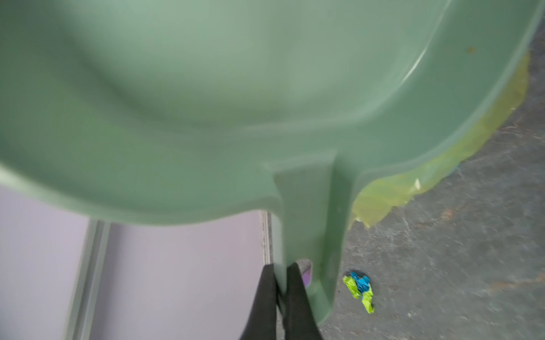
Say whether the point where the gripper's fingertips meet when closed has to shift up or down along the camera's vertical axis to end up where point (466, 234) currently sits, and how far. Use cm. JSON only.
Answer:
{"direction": "down", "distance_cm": 4.8}

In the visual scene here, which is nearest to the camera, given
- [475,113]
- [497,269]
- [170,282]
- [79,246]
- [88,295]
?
[475,113]

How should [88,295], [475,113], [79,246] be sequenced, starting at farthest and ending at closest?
[79,246] → [88,295] → [475,113]

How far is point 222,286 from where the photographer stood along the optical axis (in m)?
0.51

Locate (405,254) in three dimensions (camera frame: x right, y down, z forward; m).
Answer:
(0.236, 0.148, 0.349)

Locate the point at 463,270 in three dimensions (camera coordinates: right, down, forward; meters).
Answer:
(0.292, 0.149, 0.296)

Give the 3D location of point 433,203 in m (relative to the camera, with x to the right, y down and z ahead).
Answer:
(0.276, 0.058, 0.335)

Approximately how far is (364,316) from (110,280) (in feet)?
1.58

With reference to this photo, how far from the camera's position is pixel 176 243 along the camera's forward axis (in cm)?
44.8

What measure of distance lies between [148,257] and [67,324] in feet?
0.43

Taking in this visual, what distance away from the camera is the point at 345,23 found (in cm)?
6.7

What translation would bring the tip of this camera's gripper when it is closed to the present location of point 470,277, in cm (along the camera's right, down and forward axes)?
(29.7, 10.6, 19.6)

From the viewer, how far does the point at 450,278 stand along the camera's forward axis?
30.4 cm

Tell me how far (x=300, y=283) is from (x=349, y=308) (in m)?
0.42

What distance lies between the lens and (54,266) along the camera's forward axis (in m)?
0.31

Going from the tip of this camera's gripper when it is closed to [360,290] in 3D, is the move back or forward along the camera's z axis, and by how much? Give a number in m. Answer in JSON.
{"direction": "forward", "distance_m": 0.285}

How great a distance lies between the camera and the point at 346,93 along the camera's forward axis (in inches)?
3.19

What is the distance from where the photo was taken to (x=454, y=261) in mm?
305

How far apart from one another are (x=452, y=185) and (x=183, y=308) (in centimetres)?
58.4

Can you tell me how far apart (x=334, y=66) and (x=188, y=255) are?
0.51 meters

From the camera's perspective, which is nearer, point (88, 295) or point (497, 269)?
point (497, 269)

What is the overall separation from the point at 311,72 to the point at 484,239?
1.296 feet

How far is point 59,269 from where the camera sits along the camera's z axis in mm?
311

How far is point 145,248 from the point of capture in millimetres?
401

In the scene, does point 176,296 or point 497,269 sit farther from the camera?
point 176,296

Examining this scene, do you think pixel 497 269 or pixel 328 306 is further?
pixel 497 269

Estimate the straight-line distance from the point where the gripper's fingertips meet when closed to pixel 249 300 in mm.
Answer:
552
